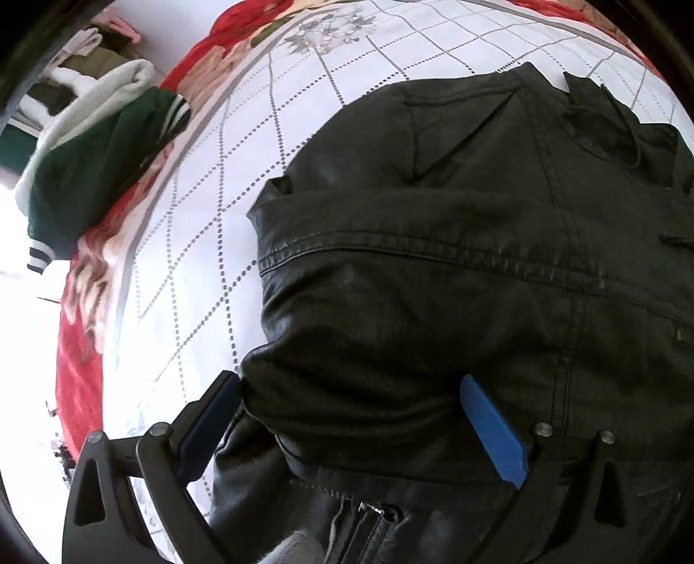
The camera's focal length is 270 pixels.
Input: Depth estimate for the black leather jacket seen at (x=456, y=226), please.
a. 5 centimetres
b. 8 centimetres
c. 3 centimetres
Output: b
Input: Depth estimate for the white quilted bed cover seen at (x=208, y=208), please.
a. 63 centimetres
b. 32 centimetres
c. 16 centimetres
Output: c
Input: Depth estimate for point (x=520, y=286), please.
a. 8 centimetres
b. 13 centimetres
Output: a
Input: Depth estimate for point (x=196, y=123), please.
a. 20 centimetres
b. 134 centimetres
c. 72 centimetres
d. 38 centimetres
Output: a
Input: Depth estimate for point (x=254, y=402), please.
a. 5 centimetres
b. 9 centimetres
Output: b
